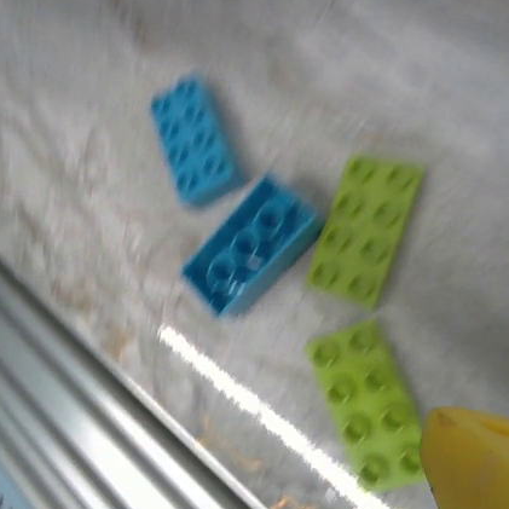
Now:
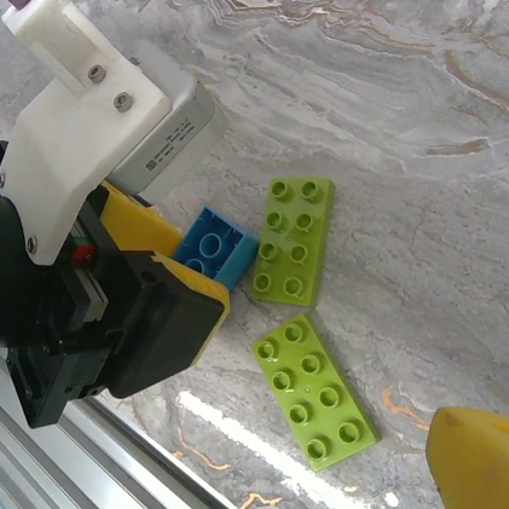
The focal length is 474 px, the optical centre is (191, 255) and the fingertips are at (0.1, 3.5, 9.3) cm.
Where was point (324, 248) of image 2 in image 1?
[403, 246]
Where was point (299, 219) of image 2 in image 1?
[377, 209]
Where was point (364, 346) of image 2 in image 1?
[438, 364]
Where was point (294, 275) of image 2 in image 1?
[362, 272]
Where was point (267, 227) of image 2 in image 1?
[337, 212]
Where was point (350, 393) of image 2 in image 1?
[417, 417]
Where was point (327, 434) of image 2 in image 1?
[385, 456]
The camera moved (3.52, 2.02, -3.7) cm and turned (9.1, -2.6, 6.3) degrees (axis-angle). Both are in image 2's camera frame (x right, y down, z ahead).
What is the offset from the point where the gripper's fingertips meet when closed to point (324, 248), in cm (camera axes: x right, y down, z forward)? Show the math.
Match in image 1: (403, 246)
Lens distortion: small
With the camera's turn undone = (403, 246) rotated by (-9.1, 2.6, -6.3) degrees = (433, 297)
Parallax in x = 433 - 324 = 109 px
Pixels from centre = 433 - 191 = 242 px
Depth = (focal length · move right - pixels from centre · move ahead) / parallax = (474 · 3.52 - 242 · (-3.7)) / 109 = (1668.48 - (-895.4)) / 109 = 2563.88 / 109 = 23.5 cm
Right of the camera = (x - centre x) · depth / focal length = (324 - 191) · 23.5 / 474 = 6.6 cm
Down from the camera = (y - centre y) · depth / focal length = (248 - 255) · 23.5 / 474 = -0.3 cm
From the fingertips = (right, down, depth) - fingertips = (6.6, -0.3, 23.5) - (0.1, 3.5, 9.3) = (6.5, -3.8, 14.2) cm
Between the fingers? no
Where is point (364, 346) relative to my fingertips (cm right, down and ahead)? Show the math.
Match in image 1: (438, 364)
Lens distortion: small
With the camera's turn undone = (438, 364) rotated by (-9.1, 2.6, -6.3) degrees = (494, 419)
Parallax in x = 494 - 364 = 130 px
Pixels from centre = 494 - 191 = 303 px
Depth = (focal length · move right - pixels from centre · move ahead) / parallax = (474 · 3.52 - 303 · (-3.7)) / 130 = (1668.48 - (-1121.1)) / 130 = 2789.58 / 130 = 21.5 cm
Right of the camera = (x - centre x) · depth / focal length = (364 - 191) · 21.5 / 474 = 7.8 cm
Down from the camera = (y - centre y) · depth / focal length = (346 - 255) · 21.5 / 474 = 4.1 cm
From the fingertips = (right, down, depth) - fingertips = (7.8, 4.1, 21.5) - (0.1, 3.5, 9.3) = (7.7, 0.6, 12.2) cm
Between the fingers? no
